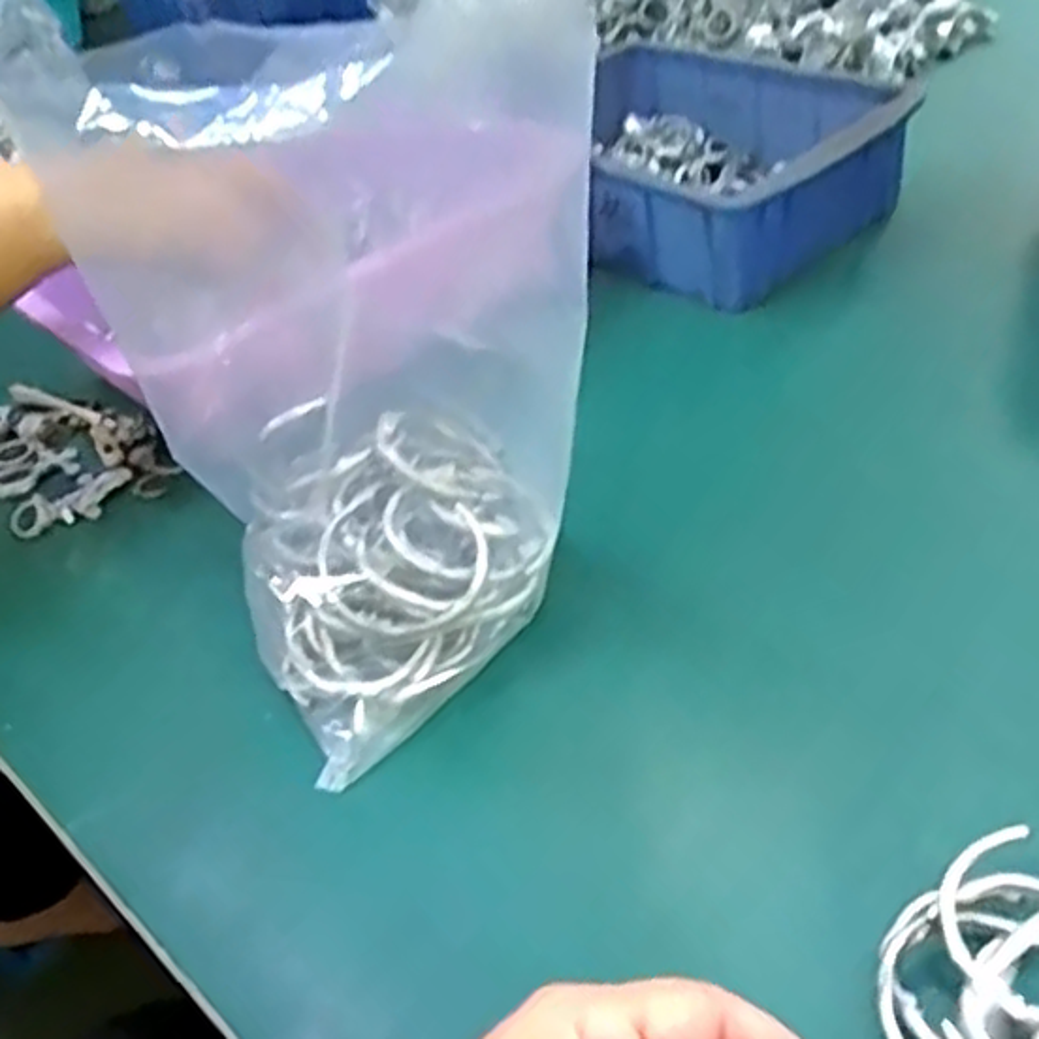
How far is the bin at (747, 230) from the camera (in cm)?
68.9
